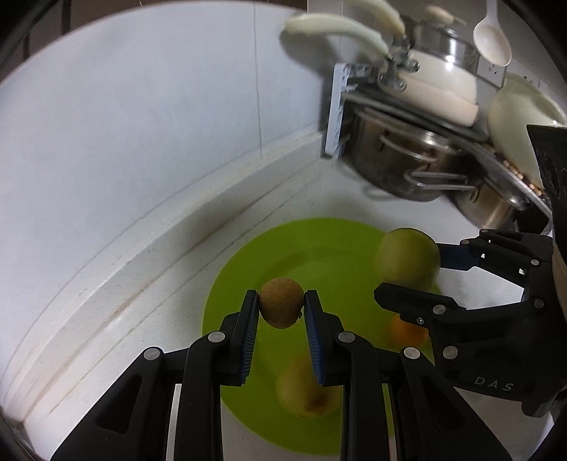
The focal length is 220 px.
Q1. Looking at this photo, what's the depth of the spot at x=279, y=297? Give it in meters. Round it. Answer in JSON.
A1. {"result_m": 0.11}

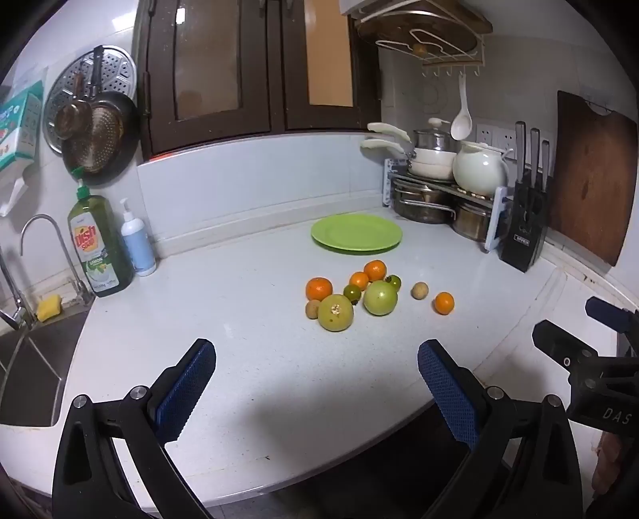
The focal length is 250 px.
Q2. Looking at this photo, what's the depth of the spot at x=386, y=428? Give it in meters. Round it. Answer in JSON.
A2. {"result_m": 0.20}

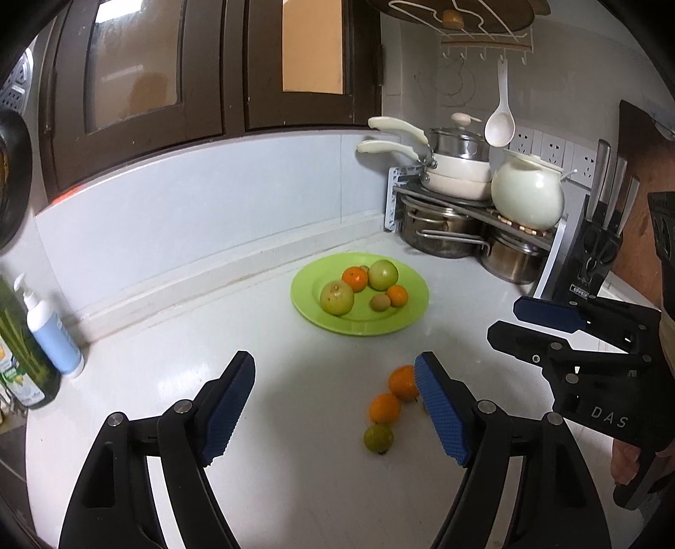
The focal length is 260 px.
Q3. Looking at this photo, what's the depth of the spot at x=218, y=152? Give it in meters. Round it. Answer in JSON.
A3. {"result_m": 0.34}

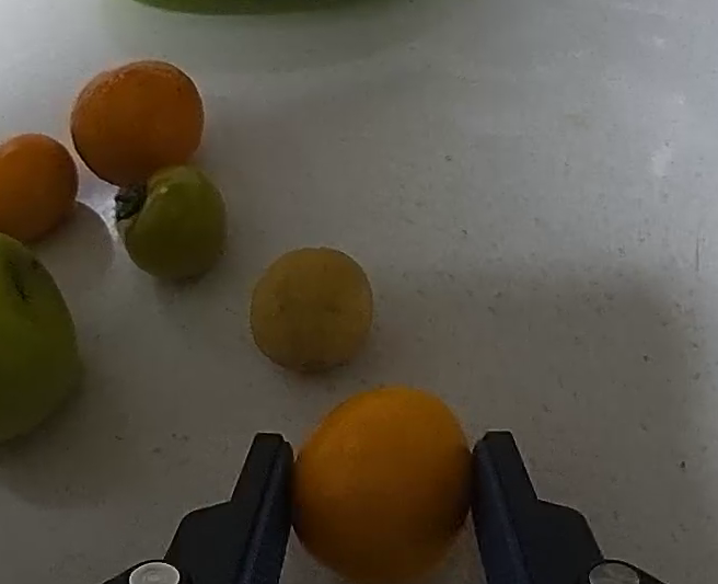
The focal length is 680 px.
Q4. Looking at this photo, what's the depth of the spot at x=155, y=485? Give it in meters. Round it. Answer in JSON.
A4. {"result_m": 0.14}

